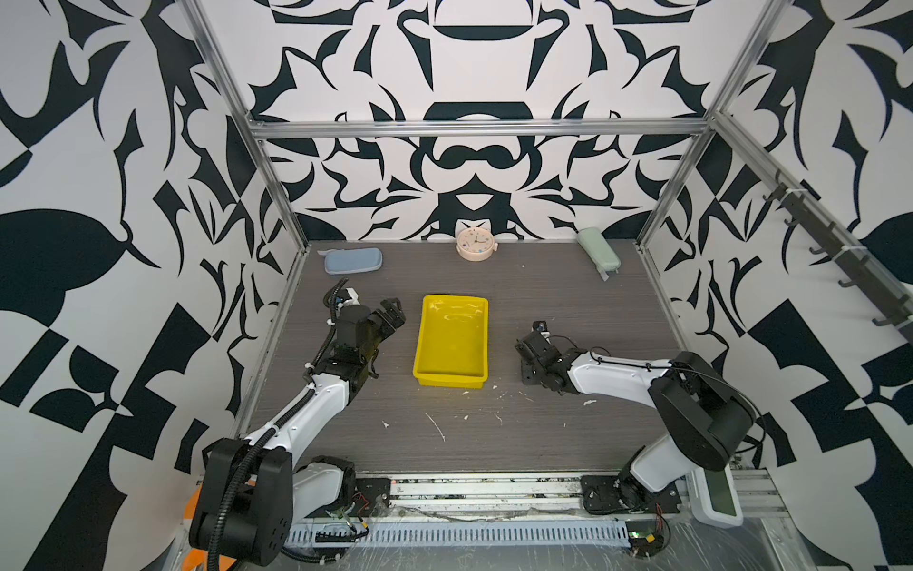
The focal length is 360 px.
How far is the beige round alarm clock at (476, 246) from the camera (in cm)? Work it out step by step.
Real size ≈ 13.0 cm
Opposite edges: (462, 232), (489, 259)
Apparent size = sqrt((489 - 462)^2 + (259 - 232)^2) = 38 px
Depth = focal length * real size / apparent size = 360 * 13.0 / 38 = 123.2 cm
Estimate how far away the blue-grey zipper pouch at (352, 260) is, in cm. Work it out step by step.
Real size ≈ 19.0 cm
Opposite edges: (323, 261), (382, 260)
Apparent size = sqrt((382 - 323)^2 + (261 - 260)^2) = 59 px
Depth = focal length * real size / apparent size = 360 * 19.0 / 59 = 115.9 cm
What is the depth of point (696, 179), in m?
1.016
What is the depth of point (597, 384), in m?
0.612
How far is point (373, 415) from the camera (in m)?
0.874
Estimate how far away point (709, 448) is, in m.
0.446
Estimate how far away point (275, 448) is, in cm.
44.1
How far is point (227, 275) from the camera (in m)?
0.882
